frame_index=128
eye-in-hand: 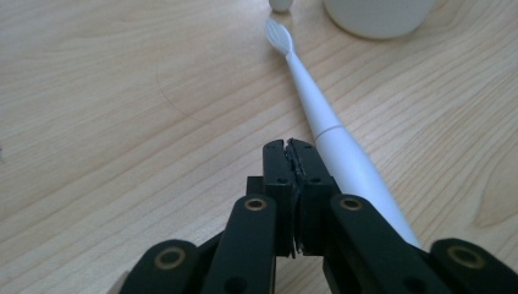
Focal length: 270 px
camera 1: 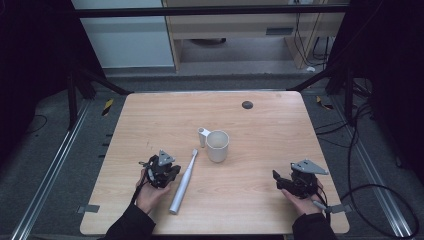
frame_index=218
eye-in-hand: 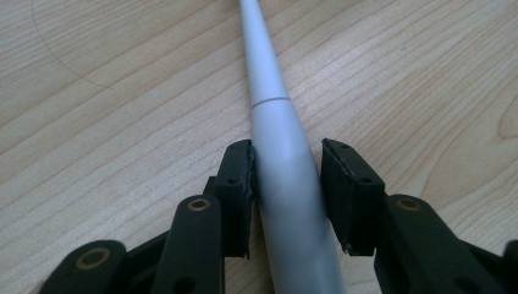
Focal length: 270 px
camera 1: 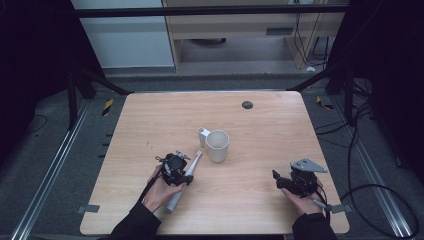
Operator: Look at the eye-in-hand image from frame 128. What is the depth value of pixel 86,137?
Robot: About 0.147 metres
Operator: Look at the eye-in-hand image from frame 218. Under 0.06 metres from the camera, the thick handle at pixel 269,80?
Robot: No
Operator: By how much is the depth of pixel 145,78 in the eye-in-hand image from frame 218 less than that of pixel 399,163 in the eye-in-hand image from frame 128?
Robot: 0.021 metres
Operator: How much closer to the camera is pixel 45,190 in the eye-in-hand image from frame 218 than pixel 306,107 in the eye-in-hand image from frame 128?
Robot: 0.039 metres
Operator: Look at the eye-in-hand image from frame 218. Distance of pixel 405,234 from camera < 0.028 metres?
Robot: No
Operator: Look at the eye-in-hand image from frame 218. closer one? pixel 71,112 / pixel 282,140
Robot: Pixel 282,140
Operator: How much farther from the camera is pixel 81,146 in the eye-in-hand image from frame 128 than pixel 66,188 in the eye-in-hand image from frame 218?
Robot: 0.038 metres
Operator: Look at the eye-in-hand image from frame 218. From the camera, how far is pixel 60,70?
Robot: About 0.115 metres
